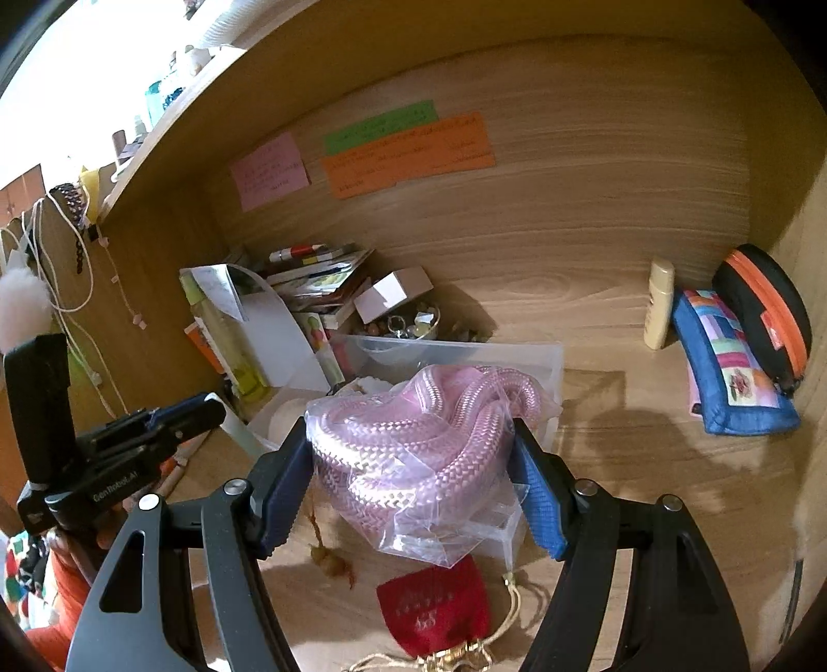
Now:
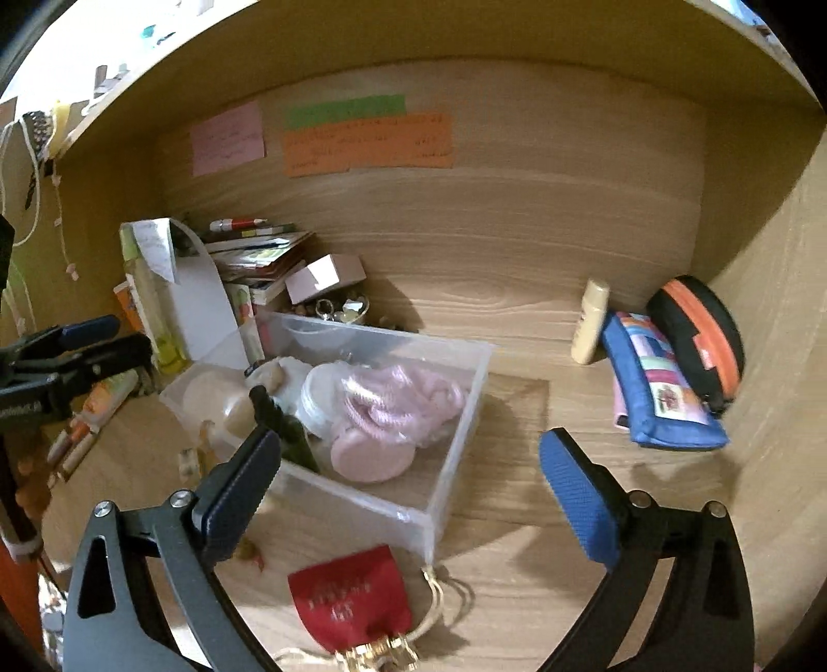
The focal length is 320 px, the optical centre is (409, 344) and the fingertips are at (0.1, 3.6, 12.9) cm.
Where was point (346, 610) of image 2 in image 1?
[430, 618]
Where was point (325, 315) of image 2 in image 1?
[398, 331]
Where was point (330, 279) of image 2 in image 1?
[397, 296]
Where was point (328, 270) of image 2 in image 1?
[394, 287]
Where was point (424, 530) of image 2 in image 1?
[503, 536]
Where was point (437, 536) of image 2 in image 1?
[517, 542]
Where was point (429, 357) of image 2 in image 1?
[503, 360]
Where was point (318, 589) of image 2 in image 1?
[404, 599]
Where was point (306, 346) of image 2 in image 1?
[383, 362]
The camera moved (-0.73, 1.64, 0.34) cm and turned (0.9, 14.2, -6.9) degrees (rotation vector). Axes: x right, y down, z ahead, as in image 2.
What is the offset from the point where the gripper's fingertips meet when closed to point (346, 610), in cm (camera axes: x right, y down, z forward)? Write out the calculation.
In image 1: (430, 618)
Lens distortion: too large to triangulate
Estimated depth ≈ 13.2 cm
Right of the camera ≈ -3.5 cm
Down from the camera ≈ 15.1 cm
Offset = (right, down, depth) - fingertips = (-3.5, 15.1, 13.2) - (0.1, 3.6, 12.9) = (-3.6, 11.5, 0.3) cm
Between the fingers? no
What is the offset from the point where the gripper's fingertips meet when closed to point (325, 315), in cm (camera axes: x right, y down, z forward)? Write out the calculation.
In image 1: (398, 331)
Lens distortion: too large to triangulate
Estimated depth ≈ 34.8 cm
Right of the camera ≈ -9.3 cm
Down from the camera ≈ -3.2 cm
Offset = (right, down, depth) - fingertips = (-9.3, -3.2, 34.8) - (0.1, 3.6, 12.9) = (-9.4, -6.8, 21.9) cm
Between the fingers? no
